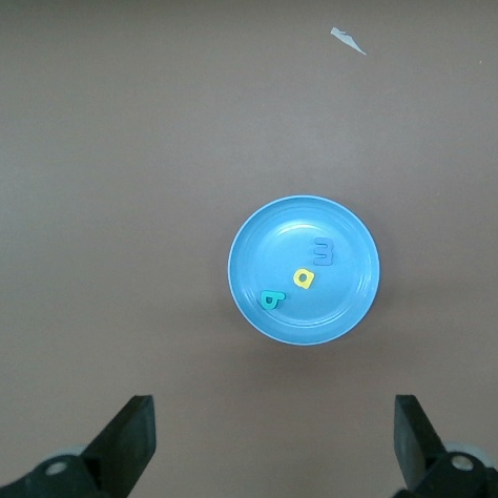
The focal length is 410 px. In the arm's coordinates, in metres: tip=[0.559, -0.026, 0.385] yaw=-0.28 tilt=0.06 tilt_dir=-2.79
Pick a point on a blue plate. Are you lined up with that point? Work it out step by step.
Blue plate: at (304, 264)
Where the gripper would land: (308, 261)
Gap right in the image ≈ -0.006 m
Gap up in the image ≈ -0.004 m
Image right, in the arm's axes = (cos(yaw), sin(yaw)) = (cos(-0.28), sin(-0.28)) = (0.961, -0.276)
Image up, in the arm's axes = (-sin(yaw), cos(yaw)) = (0.276, 0.961)
Move = gap right * image right + gap up * image up = -0.006 * (0.961, -0.276) + (-0.004) * (0.276, 0.961) = (-0.007, -0.002) m
Target = tip + move = (0.559, -0.026) + (-0.007, -0.002) = (0.552, -0.028) m
Distance to move = sqrt((-0.007)^2 + (-0.002)^2) = 0.007 m
Lined up (within 0.02 m)? 0.007 < 0.02, so yes
